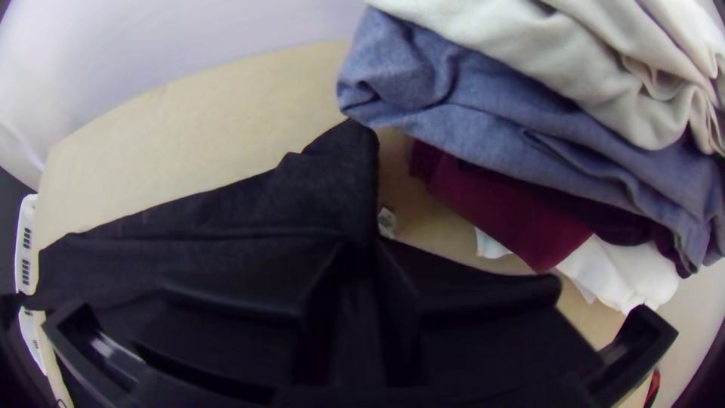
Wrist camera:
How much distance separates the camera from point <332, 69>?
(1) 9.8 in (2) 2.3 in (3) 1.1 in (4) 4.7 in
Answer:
1
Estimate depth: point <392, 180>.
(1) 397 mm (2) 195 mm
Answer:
2
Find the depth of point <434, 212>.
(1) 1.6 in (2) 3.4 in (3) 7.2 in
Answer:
3
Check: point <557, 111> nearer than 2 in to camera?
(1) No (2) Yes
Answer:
1
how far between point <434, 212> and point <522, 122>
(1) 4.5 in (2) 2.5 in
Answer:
1
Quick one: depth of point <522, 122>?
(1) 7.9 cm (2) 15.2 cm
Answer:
1
